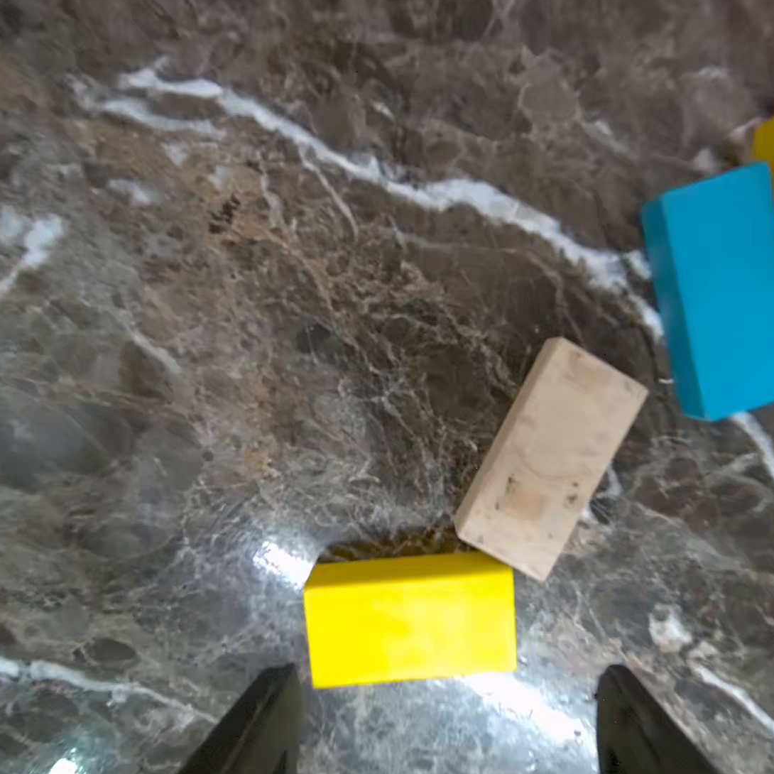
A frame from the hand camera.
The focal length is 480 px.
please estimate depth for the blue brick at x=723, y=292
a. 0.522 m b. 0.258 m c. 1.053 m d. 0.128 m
d.

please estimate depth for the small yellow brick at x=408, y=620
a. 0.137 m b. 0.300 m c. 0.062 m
a.

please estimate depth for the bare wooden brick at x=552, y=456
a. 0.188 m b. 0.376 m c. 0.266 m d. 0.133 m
d.

